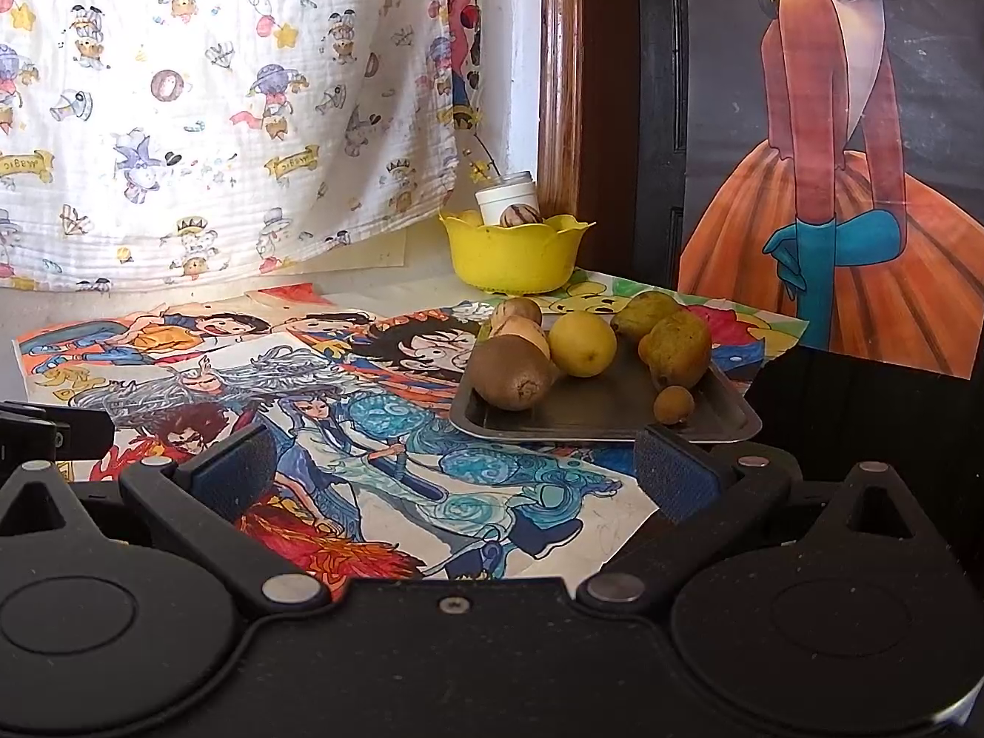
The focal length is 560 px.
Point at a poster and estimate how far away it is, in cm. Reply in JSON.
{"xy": [834, 97], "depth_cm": 71.1}
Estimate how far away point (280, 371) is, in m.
0.417
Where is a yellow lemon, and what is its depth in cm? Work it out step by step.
Pixel: (582, 343)
Opposite edges: (557, 319), (606, 368)
Size in pixels = sqrt((606 - 557)**2 + (368 - 319)**2) = 69 px
True size ~ 5.5 cm
Distance from the camera = focal length * true size / size in pixels = 560 * 5.5 / 69 = 44.6 cm
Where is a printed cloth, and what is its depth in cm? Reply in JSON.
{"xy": [152, 29], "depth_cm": 45.1}
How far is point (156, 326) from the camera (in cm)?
50.3
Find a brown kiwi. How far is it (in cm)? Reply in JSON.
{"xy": [512, 374], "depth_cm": 35.8}
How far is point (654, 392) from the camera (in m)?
0.397
